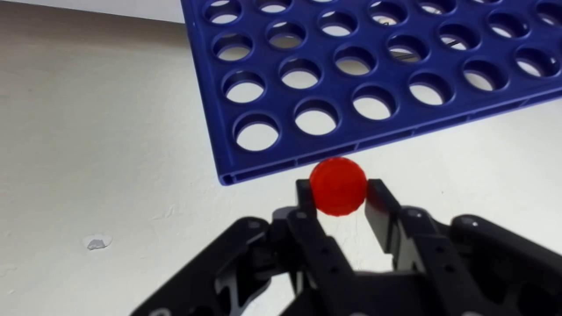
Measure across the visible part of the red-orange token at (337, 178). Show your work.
Real size ≈ 2.9 cm
Endpoints: (333, 158), (345, 214)
Size in pixels = sqrt((345 - 333)^2 + (214 - 158)^2) = 57 px
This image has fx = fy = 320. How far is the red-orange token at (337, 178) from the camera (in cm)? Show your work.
Depth = focal length * real size / size in pixels = 320 * 2.9 / 57 = 16.3 cm
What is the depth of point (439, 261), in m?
0.092
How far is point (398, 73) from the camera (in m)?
0.192
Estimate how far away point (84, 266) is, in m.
0.262
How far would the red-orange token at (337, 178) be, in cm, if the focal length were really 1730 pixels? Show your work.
Depth = focal length * real size / size in pixels = 1730 * 2.9 / 57 = 88.0 cm
